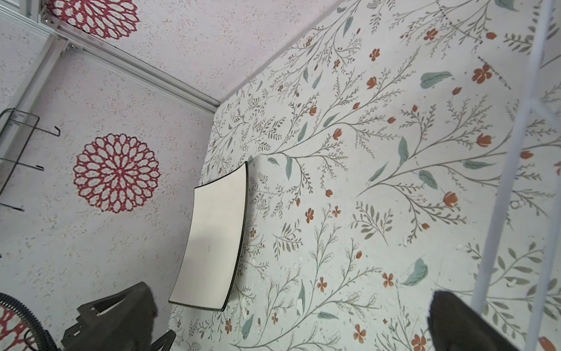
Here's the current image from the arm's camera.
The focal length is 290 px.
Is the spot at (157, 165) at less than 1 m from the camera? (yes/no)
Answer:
yes
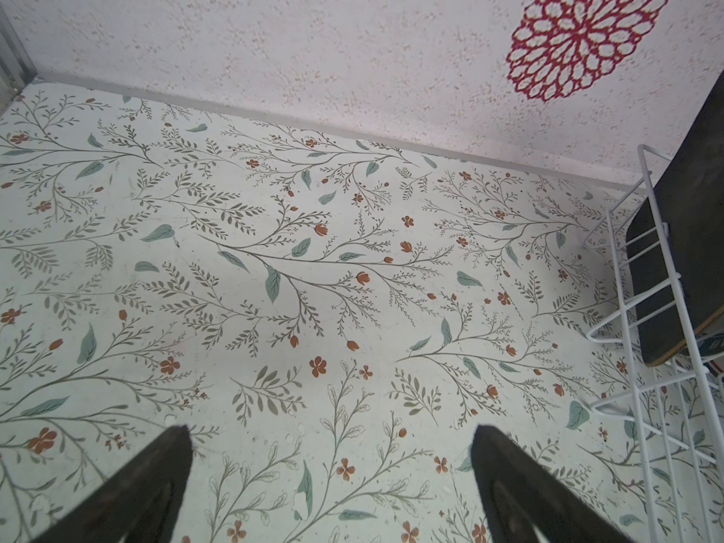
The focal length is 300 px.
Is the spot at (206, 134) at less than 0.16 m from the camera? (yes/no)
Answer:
no
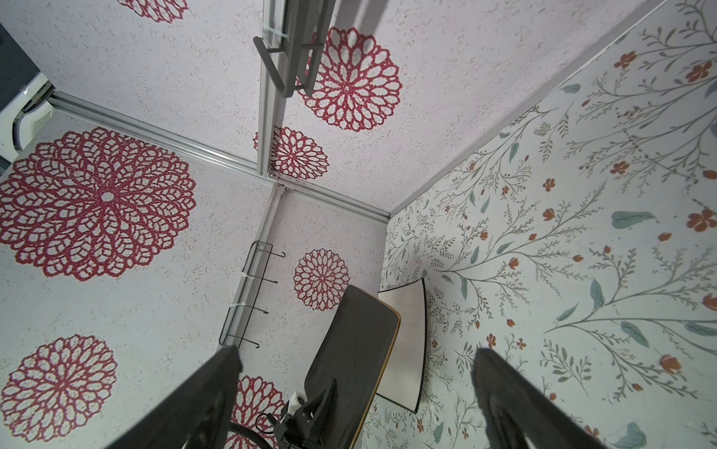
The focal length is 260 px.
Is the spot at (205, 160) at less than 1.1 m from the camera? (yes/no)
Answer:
yes
